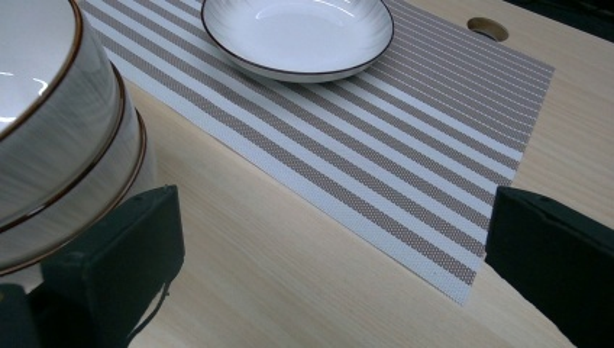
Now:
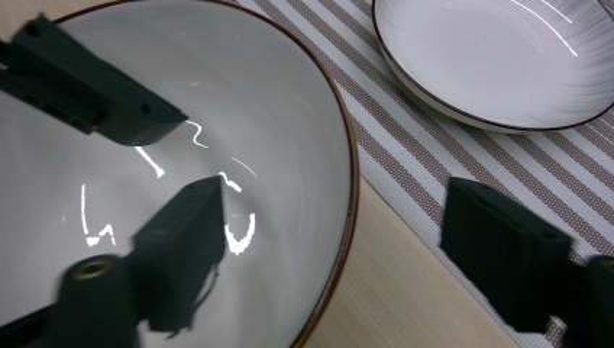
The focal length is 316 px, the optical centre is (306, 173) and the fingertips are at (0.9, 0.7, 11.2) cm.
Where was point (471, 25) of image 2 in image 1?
[290, 19]
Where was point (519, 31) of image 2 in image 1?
[324, 17]
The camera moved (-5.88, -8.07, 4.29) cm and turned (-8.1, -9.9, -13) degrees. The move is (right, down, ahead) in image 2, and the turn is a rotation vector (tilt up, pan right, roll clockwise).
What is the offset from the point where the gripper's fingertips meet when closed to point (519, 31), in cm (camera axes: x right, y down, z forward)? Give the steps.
Match in image 1: (324, 17)
Lens distortion: small
Corrected for the turn = (324, 17) rotated by (8.1, 9.9, 13) degrees = (429, -34)
Shift in x = 429 − 519 = -90 px
Pixels from centre = 429 − 306 = 123 px
Depth = (focal length × move right − pixels from centre × move ahead) / shift = (316 × (-5.88) − 123 × 4.29) / (-90) = (-1858.08 − 527.67) / (-90) = -2385.75 / (-90) = 26.5 cm
Right of the camera ≈ 18.0 cm
Down from the camera ≈ -12.1 cm
Offset = (right, down, depth) − fingertips = (18.0, -12.1, 26.5) − (0.9, 0.7, 11.2) = (17.1, -12.8, 15.3) cm
If I closed now, would that point be between the fingertips? no
